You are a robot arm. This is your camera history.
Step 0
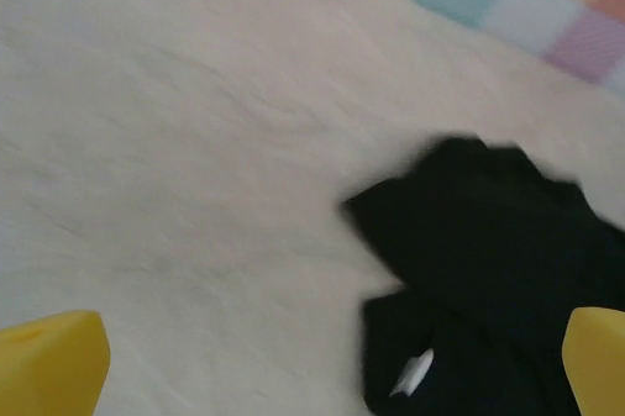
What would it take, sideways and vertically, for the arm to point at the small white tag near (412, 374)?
Go 1.9 inches right and 6.6 inches down.
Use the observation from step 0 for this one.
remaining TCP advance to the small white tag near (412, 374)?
Looks like 5.1 inches.
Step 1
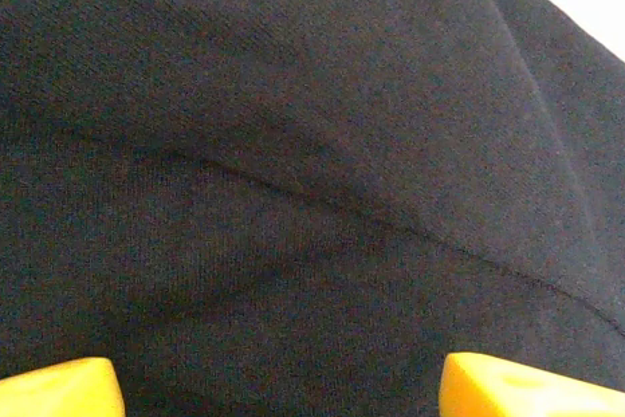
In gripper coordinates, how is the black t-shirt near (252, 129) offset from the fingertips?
Move 0.1 inches left, 1.6 inches up and 0.7 inches forward.
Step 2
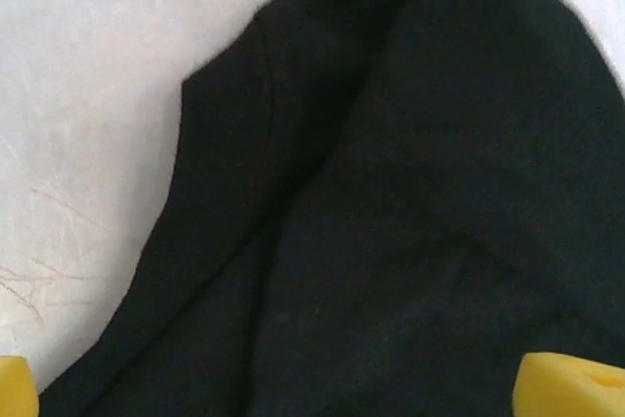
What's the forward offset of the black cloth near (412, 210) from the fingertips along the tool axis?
About 2.7 inches along the axis.
